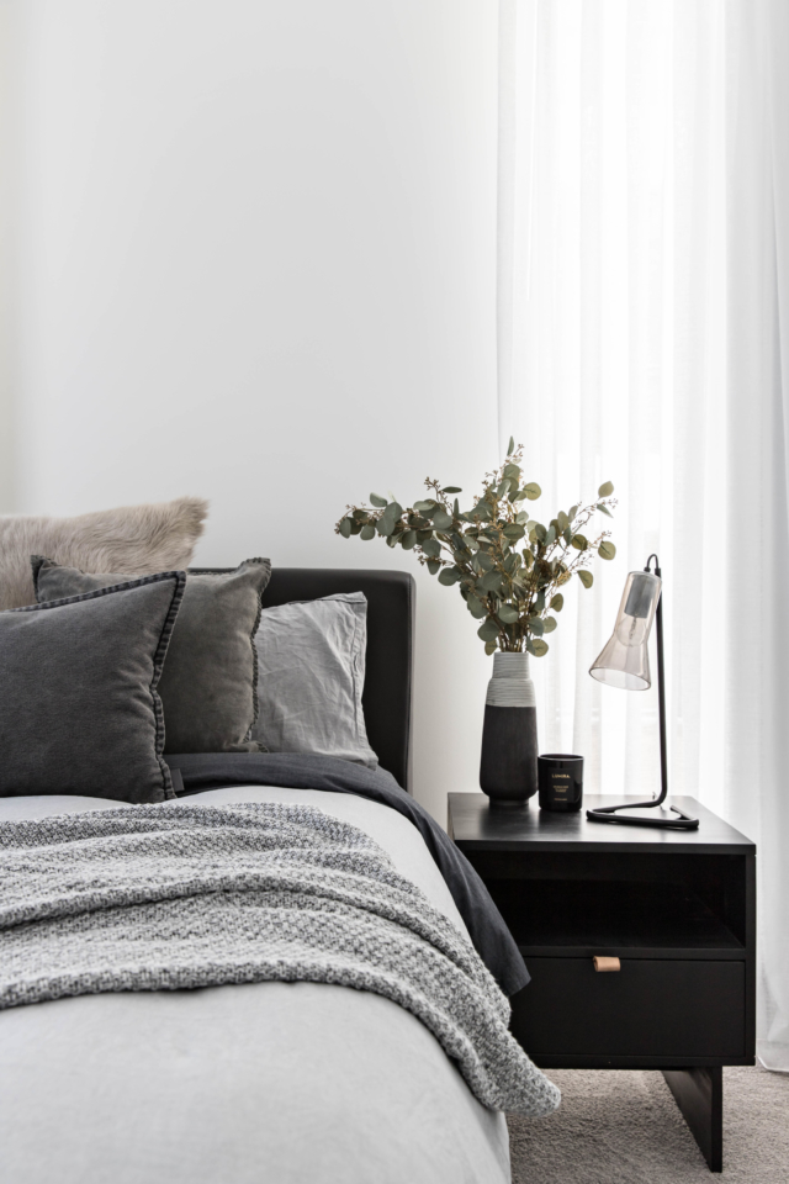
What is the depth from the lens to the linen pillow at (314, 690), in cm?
181.4
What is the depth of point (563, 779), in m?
1.789
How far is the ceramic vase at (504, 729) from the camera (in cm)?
183.4
